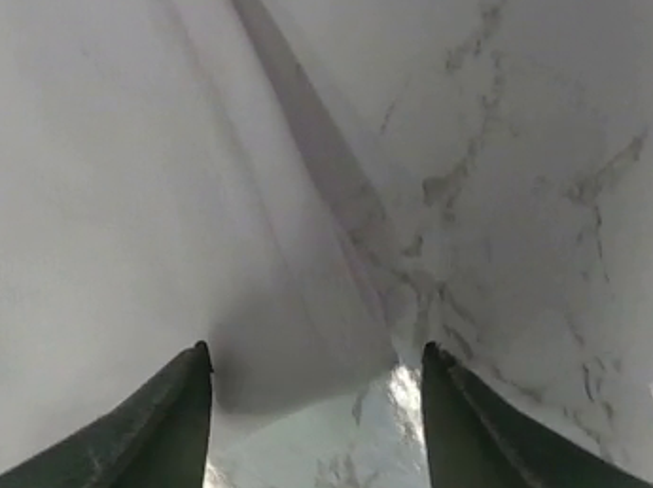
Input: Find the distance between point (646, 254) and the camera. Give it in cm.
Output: Around 13.2 cm.
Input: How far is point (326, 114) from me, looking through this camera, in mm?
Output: I'd say 145 mm.
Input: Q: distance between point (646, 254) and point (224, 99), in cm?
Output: Around 8.6 cm.
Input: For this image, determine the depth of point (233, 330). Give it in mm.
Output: Roughly 164 mm.
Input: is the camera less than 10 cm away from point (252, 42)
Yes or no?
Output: no
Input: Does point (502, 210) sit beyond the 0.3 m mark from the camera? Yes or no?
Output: no
